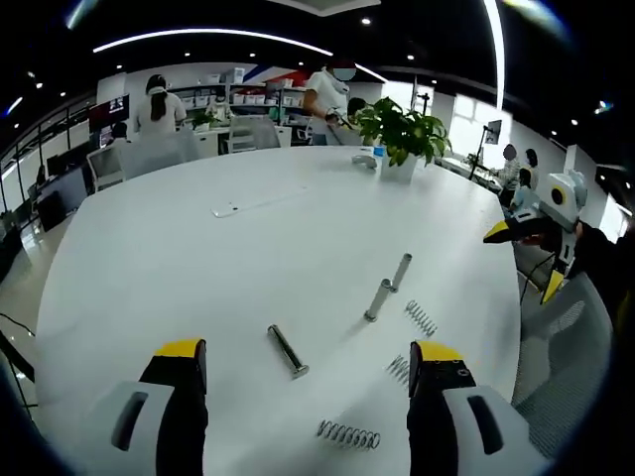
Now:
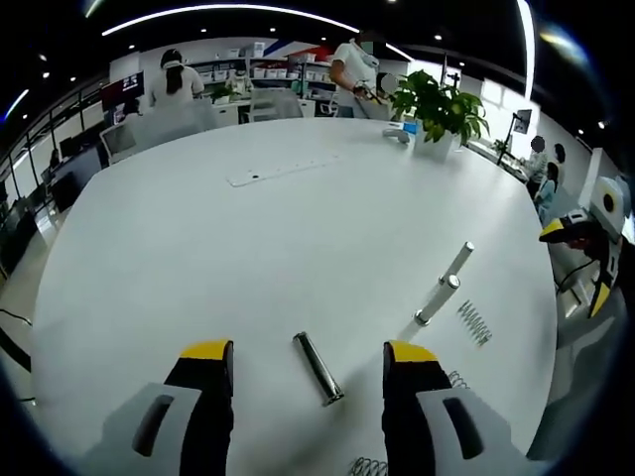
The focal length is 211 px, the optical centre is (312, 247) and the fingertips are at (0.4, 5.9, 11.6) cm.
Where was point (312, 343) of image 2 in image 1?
[281, 332]
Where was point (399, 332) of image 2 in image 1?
[352, 325]
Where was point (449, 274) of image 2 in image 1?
[394, 278]
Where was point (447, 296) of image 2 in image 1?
[385, 295]
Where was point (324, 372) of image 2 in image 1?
[293, 351]
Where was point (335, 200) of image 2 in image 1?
[305, 227]
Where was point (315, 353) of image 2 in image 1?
[284, 339]
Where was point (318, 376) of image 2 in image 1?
[289, 354]
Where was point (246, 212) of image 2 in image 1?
[228, 239]
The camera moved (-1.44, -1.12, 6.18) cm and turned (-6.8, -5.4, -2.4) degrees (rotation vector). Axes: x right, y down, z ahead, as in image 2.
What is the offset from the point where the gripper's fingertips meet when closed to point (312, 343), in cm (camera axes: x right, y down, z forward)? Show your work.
In image 1: (281, 332)
Lens distortion: small
Without the rotation = (281, 332) rotated by (6.8, 5.4, 2.4) degrees = (299, 303)
Disparity in y = 303 - 343 = -40 px
Pixels from centre = 303 - 247 = 56 px
Depth = (focal length * move down - pixels from centre * move ahead) / disparity = (211 * (-1.12) - 56 * 6.18) / (-40) = (-236.32 - 346.08) / (-40) = -582.4 / (-40) = 14.6 cm
Right of the camera: about 0.0 cm
Down from the camera: about 7.2 cm
Offset = (right, down, depth) - fingertips = (0.0, 7.2, 14.6) - (0.4, 5.9, 11.6) = (-0.4, 1.3, 3.0) cm
Between the fingers? no
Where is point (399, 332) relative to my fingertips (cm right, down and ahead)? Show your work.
In image 1: (352, 325)
Lens distortion: too large to triangulate
Depth: about 16.3 cm
Right of the camera: about 7.6 cm
Down from the camera: about 7.5 cm
Offset = (right, down, depth) - fingertips = (7.6, 7.5, 16.3) - (0.4, 5.9, 11.6) = (7.2, 1.6, 4.7) cm
Between the fingers? no
